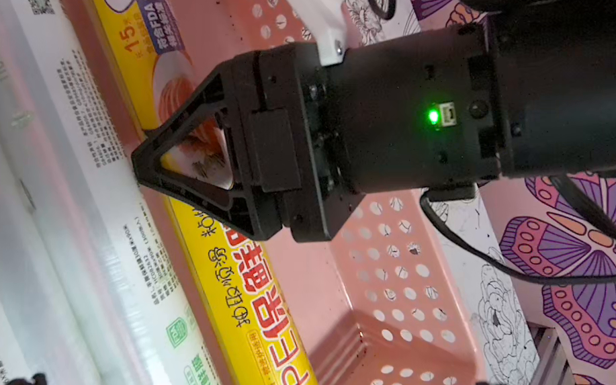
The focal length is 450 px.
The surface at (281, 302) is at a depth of 0.225 metres.
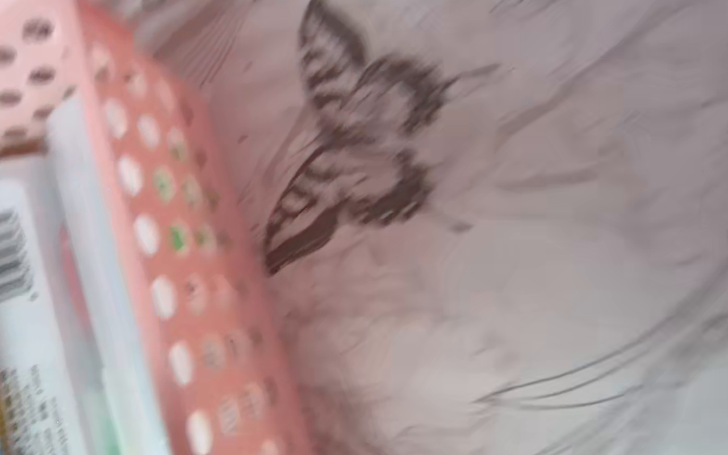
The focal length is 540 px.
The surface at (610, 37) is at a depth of 0.169 metres.
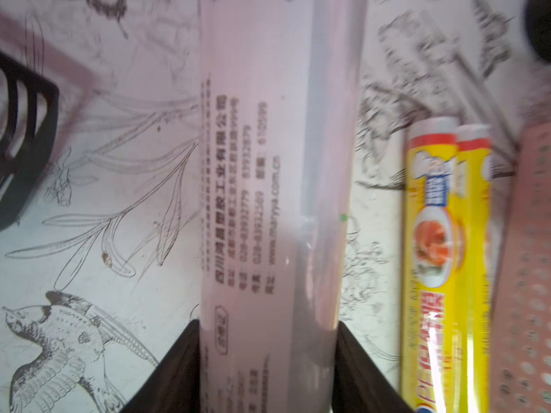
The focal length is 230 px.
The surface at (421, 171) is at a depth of 0.218 metres.
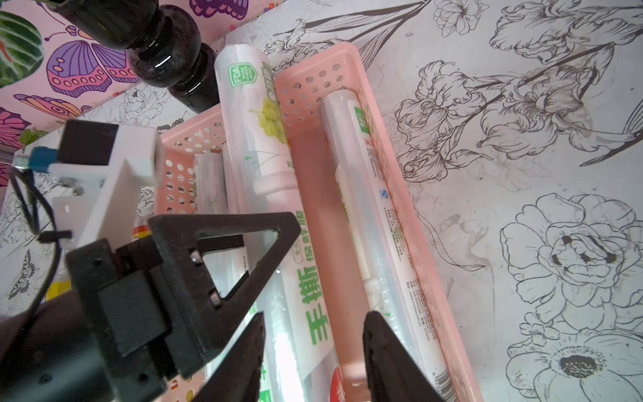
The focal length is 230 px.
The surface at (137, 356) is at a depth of 0.084 metres.
